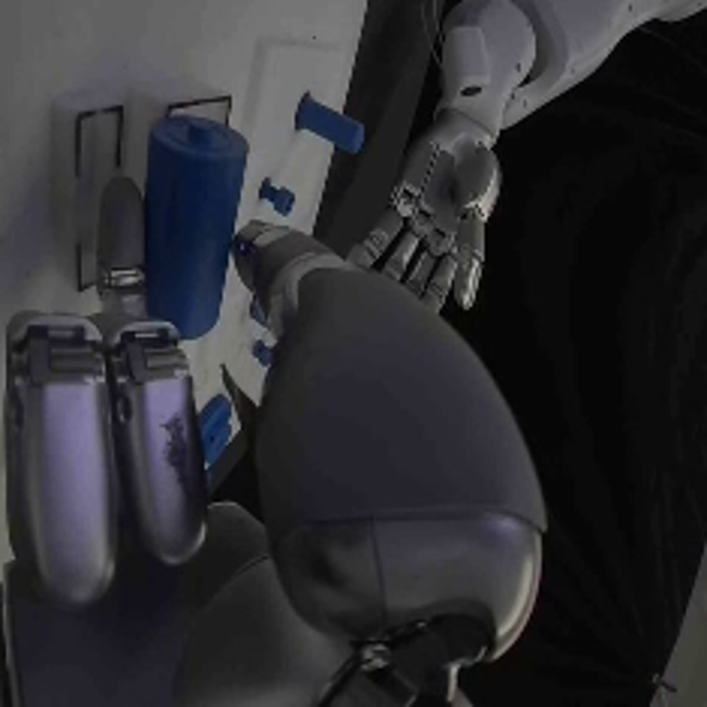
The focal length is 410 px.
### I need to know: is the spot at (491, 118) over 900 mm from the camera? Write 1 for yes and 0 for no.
0

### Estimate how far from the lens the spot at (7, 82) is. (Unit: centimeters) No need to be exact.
Approximately 7 cm.

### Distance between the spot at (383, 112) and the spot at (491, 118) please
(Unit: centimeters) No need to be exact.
My estimate is 15 cm.

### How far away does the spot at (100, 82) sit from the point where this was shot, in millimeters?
Estimated at 106 mm.

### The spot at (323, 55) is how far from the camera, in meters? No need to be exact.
0.25 m from the camera.

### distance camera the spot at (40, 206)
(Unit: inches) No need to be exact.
It's about 4 in away.

